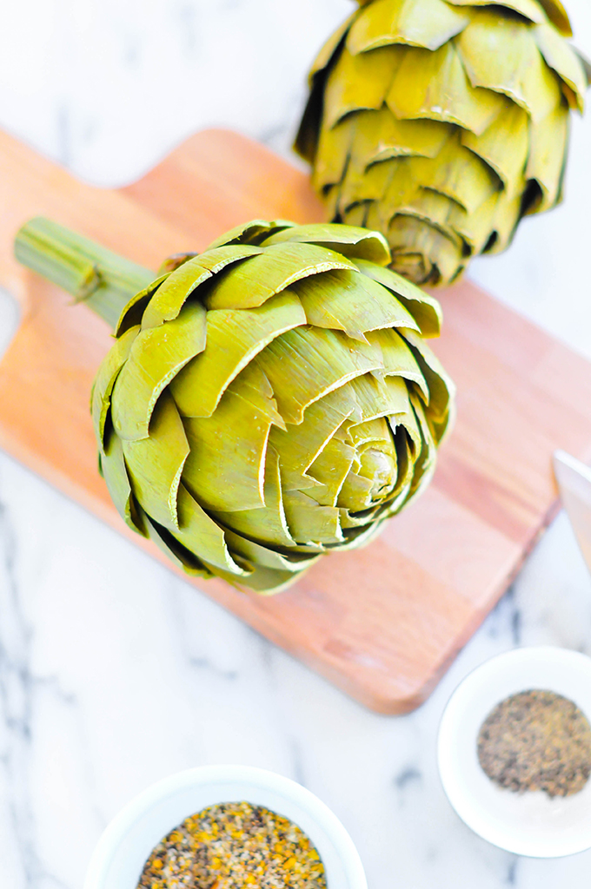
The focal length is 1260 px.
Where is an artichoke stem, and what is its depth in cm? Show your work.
Pixel: (80, 267)
Endpoints: (17, 232), (134, 294)
Size in the image = sqrt((134 - 17)^2 + (294 - 232)^2) = 132 px
True size ≈ 4.6 cm
Distance from the camera = focal length * true size / size in the image = 1260 * 4.6 / 132 = 43.9 cm
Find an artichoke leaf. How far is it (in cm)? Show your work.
Pixel: (271, 273)
Endpoints: (206, 299), (334, 251)
Size in the image = sqrt((334 - 206)^2 + (299 - 251)^2) = 137 px
True size ≈ 3.9 cm
Distance from the camera = focal length * true size / size in the image = 1260 * 3.9 / 137 = 35.9 cm
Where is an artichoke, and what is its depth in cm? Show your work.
Pixel: (258, 394)
Endpoints: (16, 245), (418, 490)
Size in the image = sqrt((418 - 16)^2 + (490 - 245)^2) = 471 px
True size ≈ 13.7 cm
Distance from the camera = focal length * true size / size in the image = 1260 * 13.7 / 471 = 36.6 cm
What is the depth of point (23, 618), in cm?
46.5
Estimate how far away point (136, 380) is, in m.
0.35
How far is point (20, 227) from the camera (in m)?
0.46
